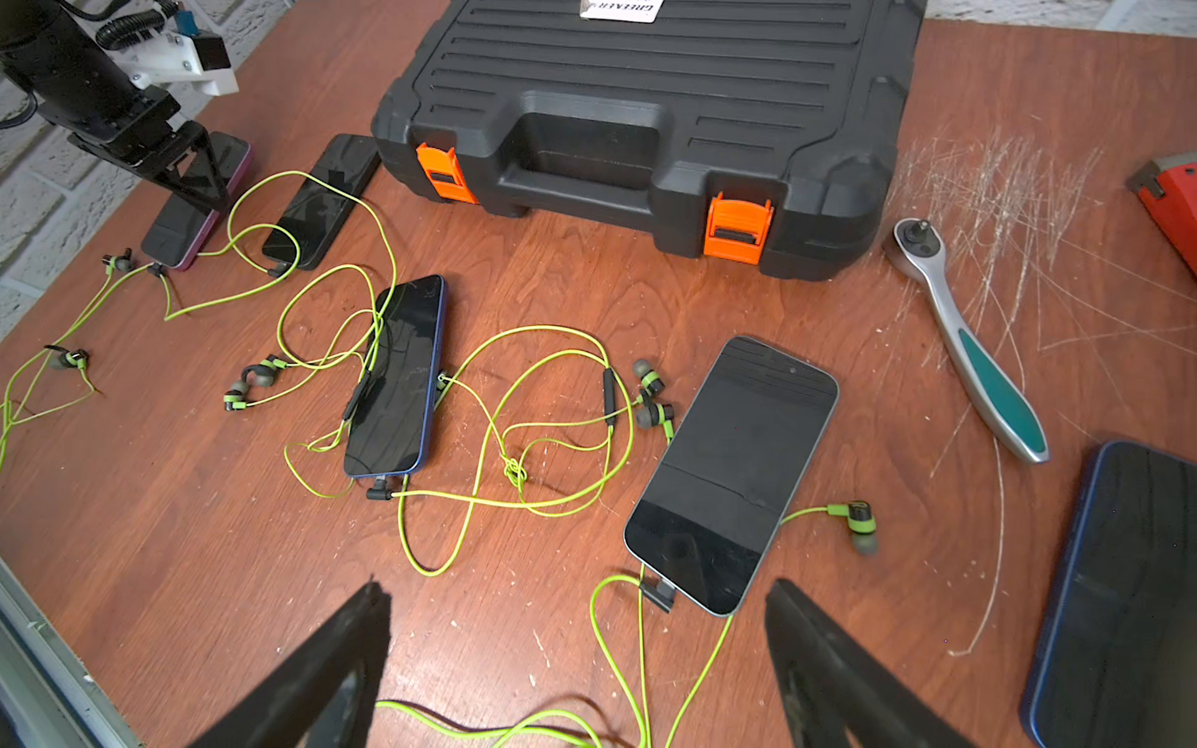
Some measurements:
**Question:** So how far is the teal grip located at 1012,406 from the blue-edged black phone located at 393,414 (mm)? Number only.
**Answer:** 370

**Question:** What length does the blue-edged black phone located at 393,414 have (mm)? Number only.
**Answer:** 142

